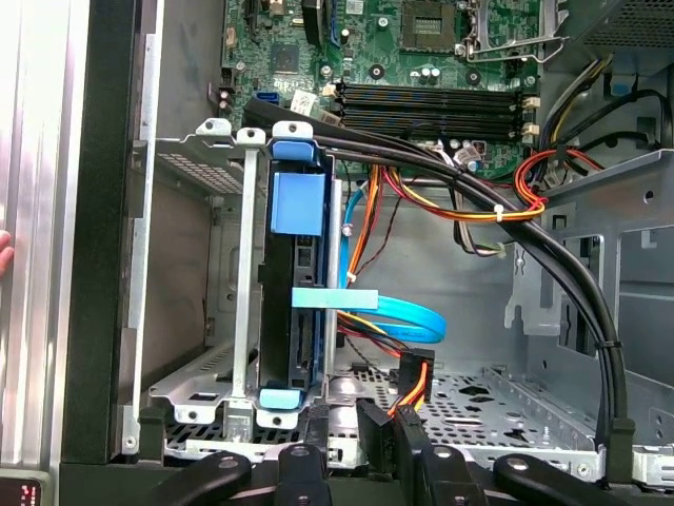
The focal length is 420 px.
Of the disk at <300, 317> and the spot at <477, 36>, which lies nearer to the camera?
the disk at <300, 317>

Of the spot at <344, 366> and the spot at <253, 112>, which lies nearer to the camera?
the spot at <253, 112>

Of the spot at <135, 383> and the spot at <530, 365>, which lies nearer to the camera?
the spot at <135, 383>

